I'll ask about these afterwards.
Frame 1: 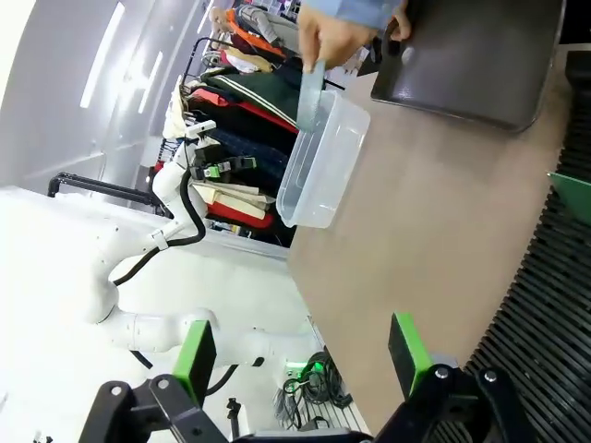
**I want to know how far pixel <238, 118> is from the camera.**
1.8 metres

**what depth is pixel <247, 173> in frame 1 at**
2.0 metres

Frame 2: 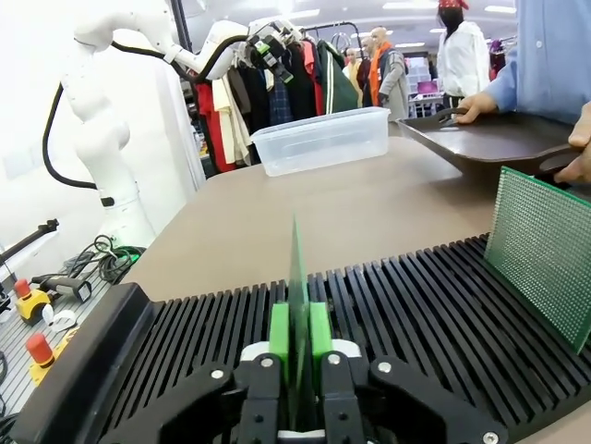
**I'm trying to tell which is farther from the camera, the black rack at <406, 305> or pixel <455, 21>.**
pixel <455, 21>

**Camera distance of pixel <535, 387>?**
0.1 metres

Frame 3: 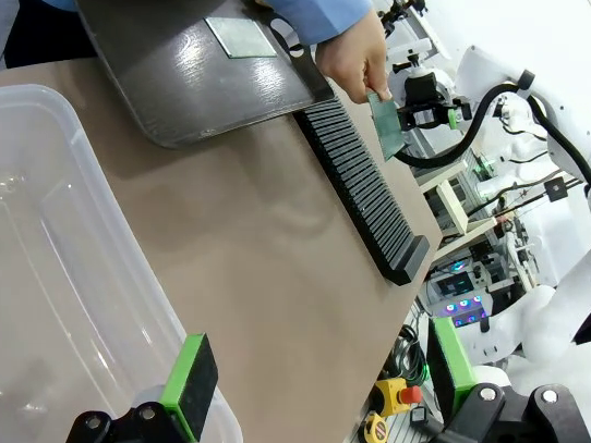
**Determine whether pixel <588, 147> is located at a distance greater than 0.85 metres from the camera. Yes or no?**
no

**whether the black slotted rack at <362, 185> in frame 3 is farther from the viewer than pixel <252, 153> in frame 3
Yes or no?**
yes

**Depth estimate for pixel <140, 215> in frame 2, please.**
0.9 metres

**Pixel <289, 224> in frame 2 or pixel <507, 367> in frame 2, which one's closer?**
pixel <507, 367> in frame 2

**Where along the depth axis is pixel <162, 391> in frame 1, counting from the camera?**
0.1 metres

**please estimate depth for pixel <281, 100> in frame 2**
1.8 metres

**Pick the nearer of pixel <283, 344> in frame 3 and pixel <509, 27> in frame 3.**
pixel <283, 344> in frame 3

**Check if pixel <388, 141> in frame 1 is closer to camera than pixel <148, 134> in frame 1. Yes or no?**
yes

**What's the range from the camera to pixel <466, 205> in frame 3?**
2.5 metres

